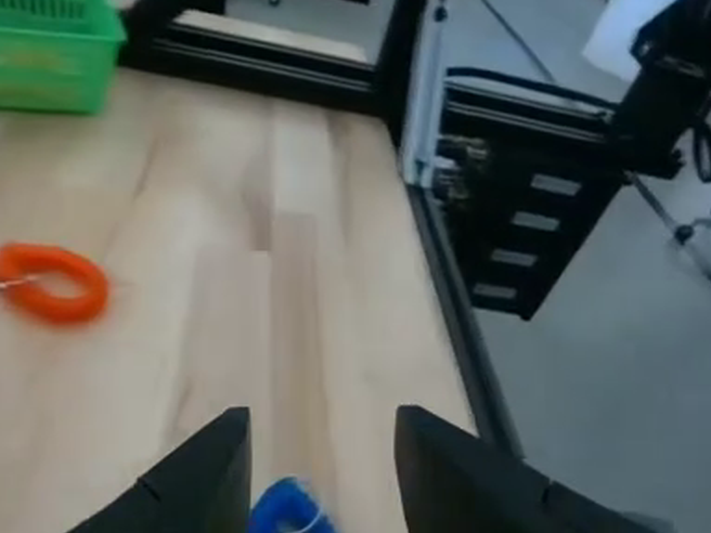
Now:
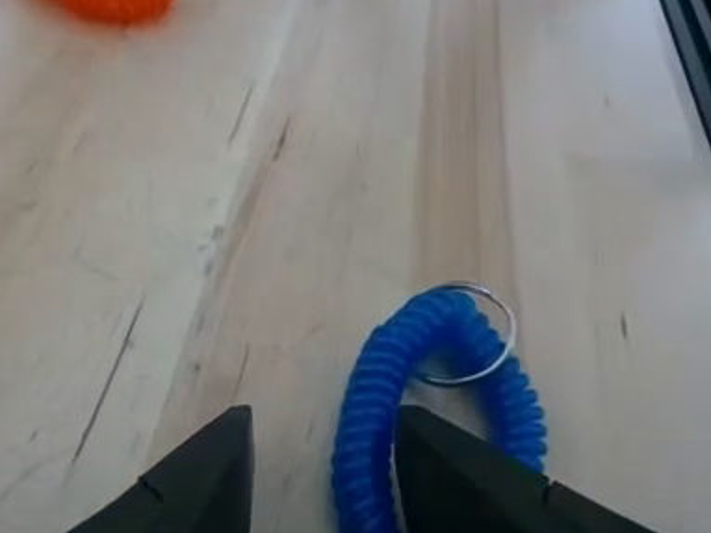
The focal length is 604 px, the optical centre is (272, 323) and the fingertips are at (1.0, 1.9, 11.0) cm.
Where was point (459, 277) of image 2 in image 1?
[298, 470]
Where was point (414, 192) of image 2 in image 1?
[268, 417]
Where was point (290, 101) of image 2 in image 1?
[188, 367]
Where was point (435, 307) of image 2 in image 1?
[284, 490]
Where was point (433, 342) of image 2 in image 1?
[280, 516]
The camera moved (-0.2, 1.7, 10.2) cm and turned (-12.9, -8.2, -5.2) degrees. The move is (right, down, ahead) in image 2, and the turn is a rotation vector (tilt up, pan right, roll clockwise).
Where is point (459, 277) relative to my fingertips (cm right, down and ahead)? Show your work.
Same point in image 1: (298, 470)
Lens distortion: small
Without the rotation = (298, 470) rotated by (12.9, 8.2, 5.2) degrees = (377, 338)
Shift in x = 377 - 459 = -82 px
Pixels from centre = 377 - 272 = 105 px
Depth = (focal length * move right - pixels from centre * move ahead) / shift = (604 * (-0.2) - 105 * 10.2) / (-82) = (-120.8 - 1071) / (-82) = -1191.8 / (-82) = 14.5 cm
Right of the camera = (x - centre x) * depth / focal length = (459 - 272) * 14.5 / 604 = 4.5 cm
Down from the camera = (y - centre y) * depth / focal length = (277 - 323) * 14.5 / 604 = -1.1 cm
Offset = (right, down, depth) - fingertips = (4.5, -1.1, 14.5) - (1.0, 1.9, 11.0) = (3.5, -3.0, 3.5) cm
Is that point where the fingertips would close? no
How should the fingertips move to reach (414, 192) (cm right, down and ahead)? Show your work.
Same point in image 1: (268, 417)
Lens distortion: small
Without the rotation = (268, 417) rotated by (12.9, 8.2, 5.2) degrees = (352, 284)
Shift in y = 284 - 192 = 92 px
Pixels from centre = 284 - 323 = -39 px
Depth = (focal length * move down - pixels from centre * move ahead) / shift = (604 * 1.7 - (-39) * 10.2) / 92 = (1026.8 - (-397.8)) / 92 = 1424.6 / 92 = 15.5 cm
Right of the camera = (x - centre x) * depth / focal length = (414 - 272) * 15.5 / 604 = 3.6 cm
Down from the camera = (y - centre y) * depth / focal length = (192 - 323) * 15.5 / 604 = -3.4 cm
Offset = (right, down, depth) - fingertips = (3.6, -3.4, 15.5) - (1.0, 1.9, 11.0) = (2.6, -5.3, 4.5) cm
Is that point where the fingertips would close? no
